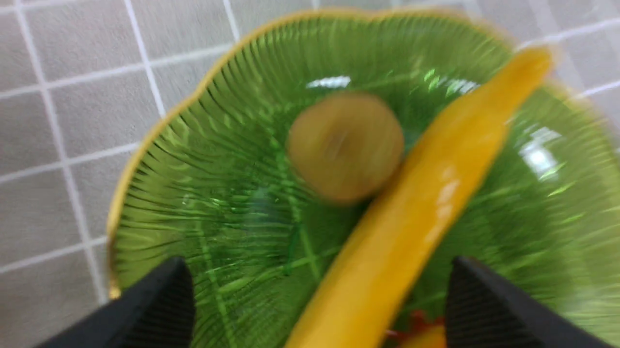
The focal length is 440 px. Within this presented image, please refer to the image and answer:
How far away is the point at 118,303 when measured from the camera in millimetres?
89

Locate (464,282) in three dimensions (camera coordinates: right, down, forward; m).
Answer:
(0.037, 0.025, 0.106)

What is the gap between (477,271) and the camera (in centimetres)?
10.3

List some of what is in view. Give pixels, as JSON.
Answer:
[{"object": "kiwi", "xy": [344, 145]}]

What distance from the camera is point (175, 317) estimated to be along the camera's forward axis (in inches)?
4.05

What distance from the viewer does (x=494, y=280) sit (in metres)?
0.100

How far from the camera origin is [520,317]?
0.083m

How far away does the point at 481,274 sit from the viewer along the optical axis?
102mm

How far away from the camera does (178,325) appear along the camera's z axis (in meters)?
0.104

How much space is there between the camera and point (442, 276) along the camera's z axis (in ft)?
0.830
